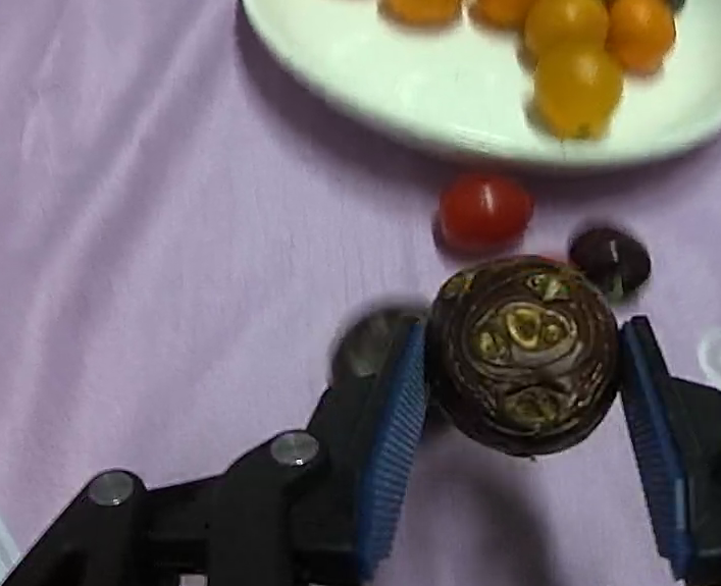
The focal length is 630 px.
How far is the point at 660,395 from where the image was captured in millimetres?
86

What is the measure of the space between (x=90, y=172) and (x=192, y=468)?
11.8 centimetres

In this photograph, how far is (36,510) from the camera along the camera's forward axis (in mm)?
168

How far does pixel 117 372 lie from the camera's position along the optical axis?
0.637 ft

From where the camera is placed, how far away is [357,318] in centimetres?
19.2

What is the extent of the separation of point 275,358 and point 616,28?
7.83 inches

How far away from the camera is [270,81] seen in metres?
0.260

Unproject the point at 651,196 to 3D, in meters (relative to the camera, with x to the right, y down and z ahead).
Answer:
(0.117, -0.038, 0.232)

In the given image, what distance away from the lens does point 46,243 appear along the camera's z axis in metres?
0.210

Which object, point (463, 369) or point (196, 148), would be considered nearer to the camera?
point (463, 369)

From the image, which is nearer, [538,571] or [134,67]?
[538,571]

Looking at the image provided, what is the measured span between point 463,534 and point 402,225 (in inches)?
4.34

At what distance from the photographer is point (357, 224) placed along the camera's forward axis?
227mm

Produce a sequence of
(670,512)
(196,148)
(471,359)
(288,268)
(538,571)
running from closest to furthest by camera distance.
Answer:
(670,512)
(471,359)
(538,571)
(288,268)
(196,148)

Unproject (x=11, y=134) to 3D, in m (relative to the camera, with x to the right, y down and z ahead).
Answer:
(-0.160, -0.059, 0.243)

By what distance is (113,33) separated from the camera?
27.4cm

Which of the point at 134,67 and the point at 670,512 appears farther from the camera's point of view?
the point at 134,67

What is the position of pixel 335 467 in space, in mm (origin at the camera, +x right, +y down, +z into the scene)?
(-4, 24, 84)

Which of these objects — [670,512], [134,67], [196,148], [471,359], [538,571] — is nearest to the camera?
[670,512]

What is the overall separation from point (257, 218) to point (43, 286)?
8.4 centimetres

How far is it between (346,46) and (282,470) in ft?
0.730

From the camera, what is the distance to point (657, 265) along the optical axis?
21.6cm

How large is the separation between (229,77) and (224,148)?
39mm
